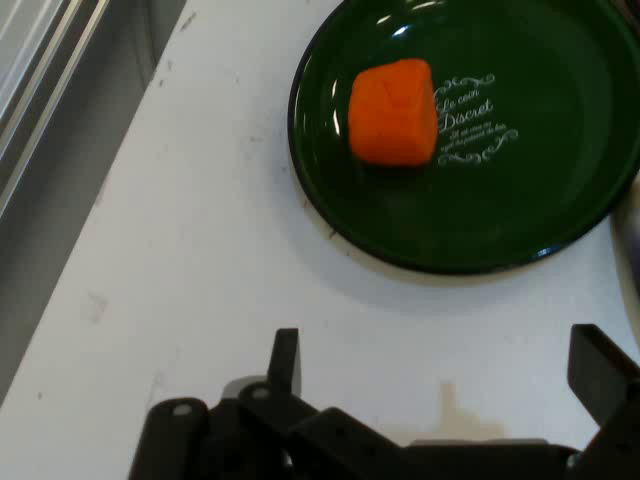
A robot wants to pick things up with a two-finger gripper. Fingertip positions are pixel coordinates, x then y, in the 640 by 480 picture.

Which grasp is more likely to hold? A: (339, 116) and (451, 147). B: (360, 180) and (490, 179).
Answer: A

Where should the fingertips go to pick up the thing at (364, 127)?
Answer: [[340, 119], [449, 118]]

